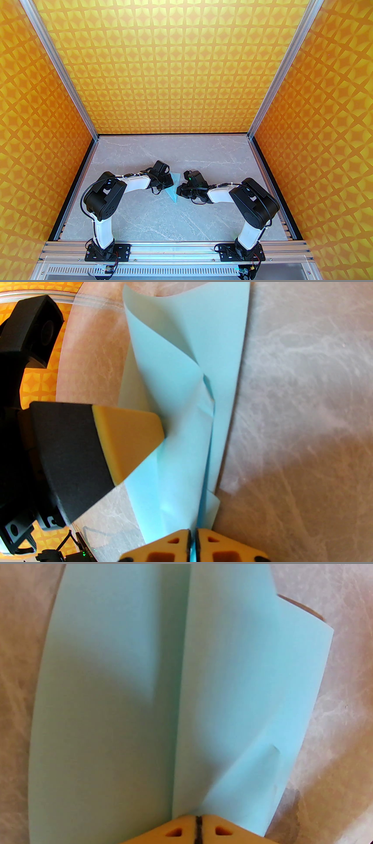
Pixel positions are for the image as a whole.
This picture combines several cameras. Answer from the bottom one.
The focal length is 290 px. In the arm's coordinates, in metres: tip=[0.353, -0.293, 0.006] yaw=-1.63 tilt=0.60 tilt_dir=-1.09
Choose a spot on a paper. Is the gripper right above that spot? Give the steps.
Paper: pixel (101, 704)
Going straight down, the gripper lands at: (173, 811)
Error right in the image ≈ -0.022 m
Error up in the image ≈ 0.042 m
Image right, in the arm's axes = (cos(yaw), sin(yaw)) = (cos(-1.63), sin(-1.63)) = (-0.059, -0.998)
Image up, in the arm's axes = (-sin(yaw), cos(yaw)) = (0.998, -0.059)
Move = error right × image right + error up × image up = -0.022 × (-0.059, -0.998) + 0.042 × (0.998, -0.059) = (0.043, 0.019) m
New position = tip + move = (0.353, -0.293) + (0.043, 0.019) = (0.396, -0.274) m
Length of the move = √(0.043² + 0.019²) = 0.047 m
Lined up (within 0.02 m)? 0.047 ≥ 0.02, so no
